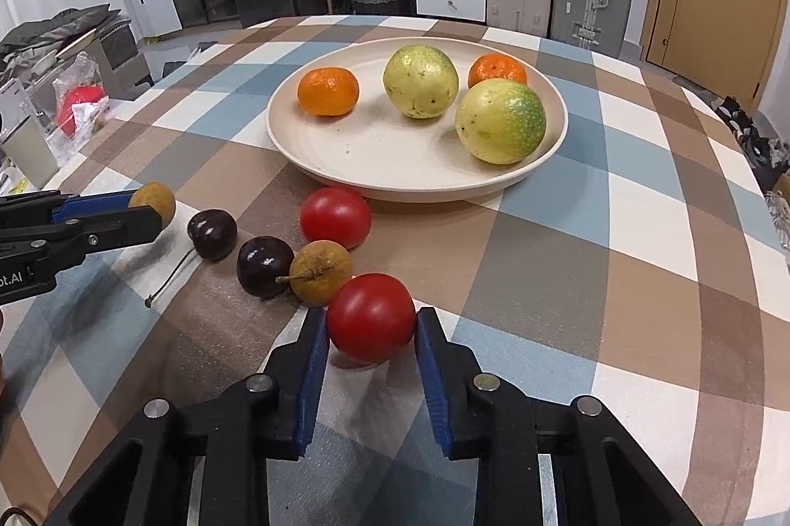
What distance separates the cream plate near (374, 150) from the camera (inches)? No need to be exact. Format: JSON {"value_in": 9}
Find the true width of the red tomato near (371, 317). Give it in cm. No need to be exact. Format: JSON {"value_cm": 3}
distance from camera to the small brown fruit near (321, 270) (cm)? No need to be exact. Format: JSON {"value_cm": 15}
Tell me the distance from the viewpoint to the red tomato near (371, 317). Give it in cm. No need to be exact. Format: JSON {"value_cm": 11}
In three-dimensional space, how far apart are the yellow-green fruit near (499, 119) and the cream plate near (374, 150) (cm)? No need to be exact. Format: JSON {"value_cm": 9}
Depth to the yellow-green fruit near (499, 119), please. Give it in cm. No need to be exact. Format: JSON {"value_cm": 18}
